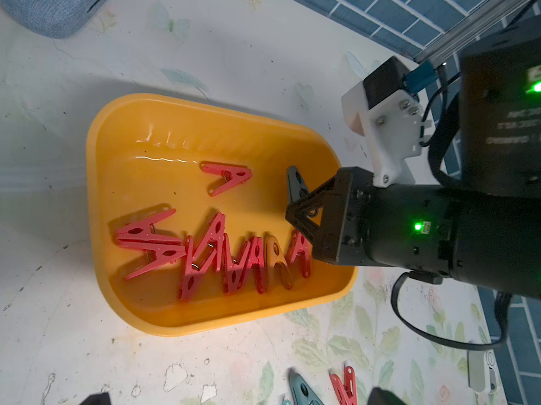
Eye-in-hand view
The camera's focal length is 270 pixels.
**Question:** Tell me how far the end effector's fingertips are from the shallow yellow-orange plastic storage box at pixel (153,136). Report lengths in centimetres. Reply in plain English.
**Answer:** Distance from the claw tips to the shallow yellow-orange plastic storage box at pixel (153,136) is estimated at 21.4 cm.

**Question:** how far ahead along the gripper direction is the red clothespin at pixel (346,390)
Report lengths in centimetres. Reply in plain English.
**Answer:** The gripper's remaining advance to be level with the red clothespin at pixel (346,390) is 15.1 cm.

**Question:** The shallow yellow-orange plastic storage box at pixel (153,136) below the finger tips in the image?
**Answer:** No.

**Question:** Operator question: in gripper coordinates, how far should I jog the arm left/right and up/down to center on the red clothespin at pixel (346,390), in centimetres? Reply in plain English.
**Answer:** The alignment correction needed for the red clothespin at pixel (346,390) in the gripper's own frame is 12.7 cm right and 20.8 cm down.

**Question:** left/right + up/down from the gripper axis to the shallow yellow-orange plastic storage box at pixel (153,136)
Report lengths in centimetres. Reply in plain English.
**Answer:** To line the gripper up with the shallow yellow-orange plastic storage box at pixel (153,136) in its own frame, it should move 7.6 cm left and 5.4 cm up.

